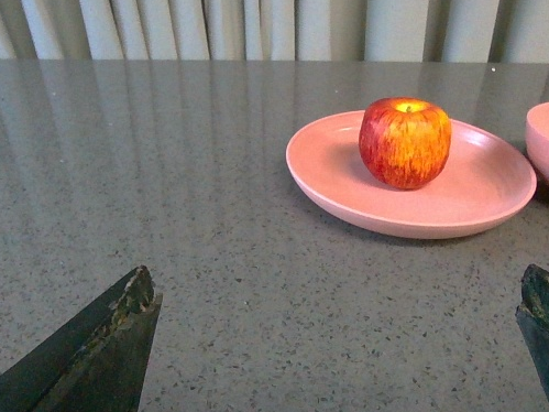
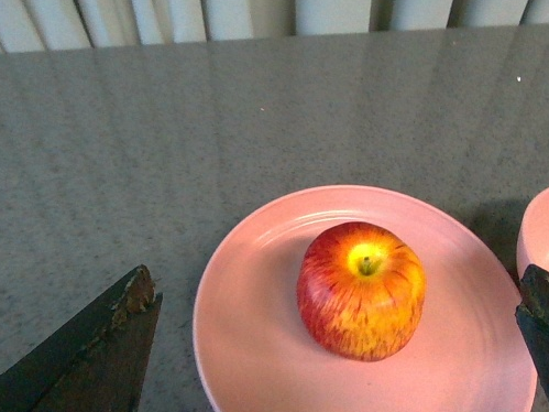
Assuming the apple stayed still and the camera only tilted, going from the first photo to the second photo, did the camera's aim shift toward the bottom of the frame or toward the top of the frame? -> toward the top of the frame
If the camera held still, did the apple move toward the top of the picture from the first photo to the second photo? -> no
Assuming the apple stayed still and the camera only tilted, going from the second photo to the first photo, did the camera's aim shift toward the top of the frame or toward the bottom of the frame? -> toward the bottom of the frame
